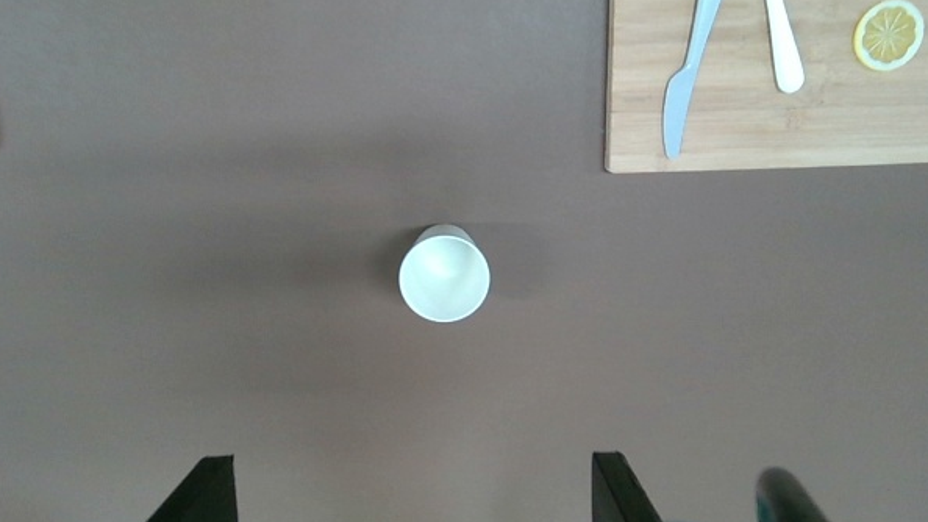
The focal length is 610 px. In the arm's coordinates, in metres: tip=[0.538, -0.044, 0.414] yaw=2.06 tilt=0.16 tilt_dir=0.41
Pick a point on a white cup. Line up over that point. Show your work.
White cup: at (444, 278)
Where the gripper would land: (442, 184)
Error right in the image ≈ 0.001 m
Error up in the image ≈ -0.079 m
Image right, in the arm's axes = (cos(yaw), sin(yaw)) = (cos(2.06), sin(2.06)) = (-0.470, 0.883)
Image up, in the arm's axes = (-sin(yaw), cos(yaw)) = (-0.883, -0.470)
Move = error right × image right + error up × image up = 0.001 × (-0.470, 0.883) + (-0.079) × (-0.883, -0.470) = (0.069, 0.038) m
Target = tip + move = (0.538, -0.044) + (0.069, 0.038) = (0.607, -0.006) m
Distance to move = √(0.069² + 0.038²) = 0.079 m
Lined up before the move (within 0.02 m)? 0.079 ≥ 0.02, so no
